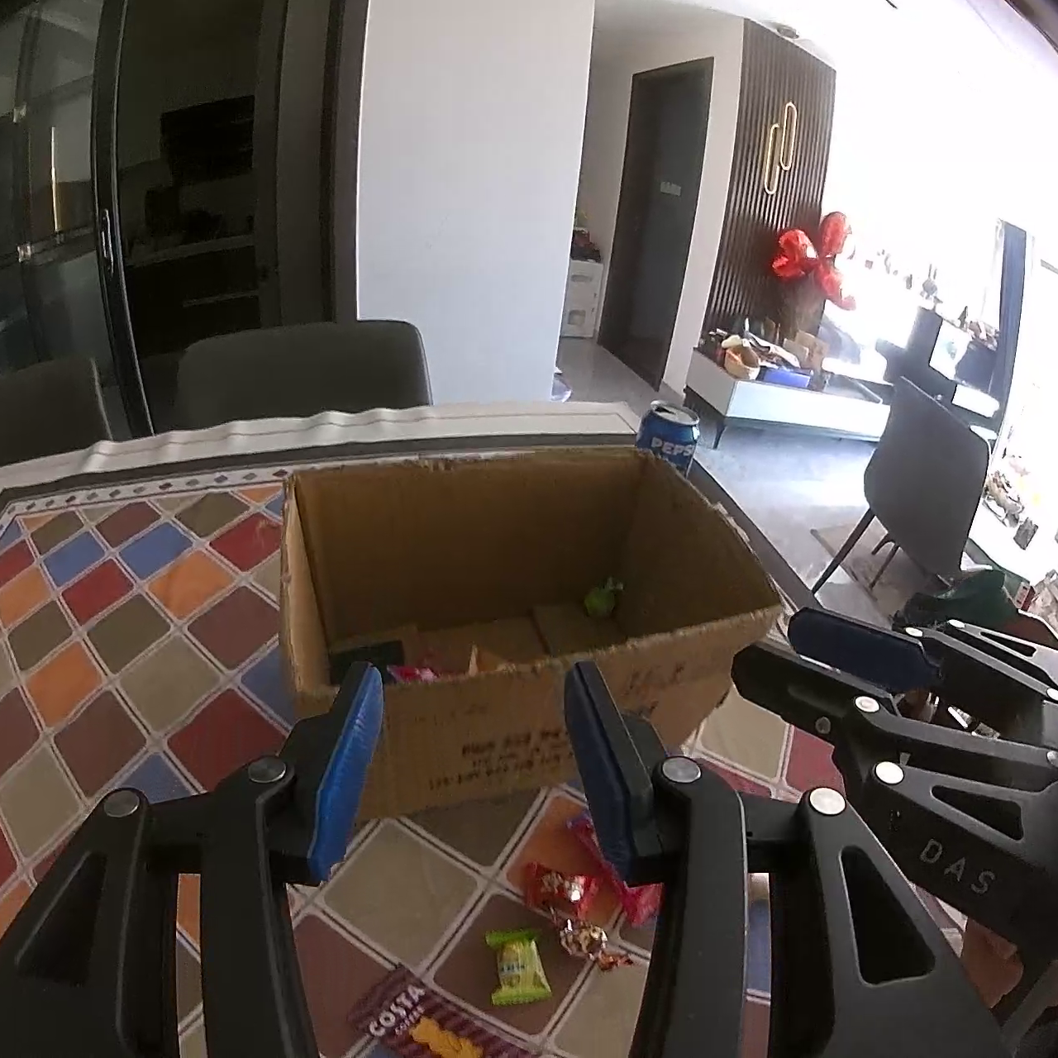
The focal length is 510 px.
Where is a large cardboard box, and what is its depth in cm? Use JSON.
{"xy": [471, 563], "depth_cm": 33.9}
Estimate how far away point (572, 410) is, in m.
0.72
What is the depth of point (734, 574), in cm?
25.5
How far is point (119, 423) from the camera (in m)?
1.37
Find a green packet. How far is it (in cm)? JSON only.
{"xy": [521, 977], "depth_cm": 18.8}
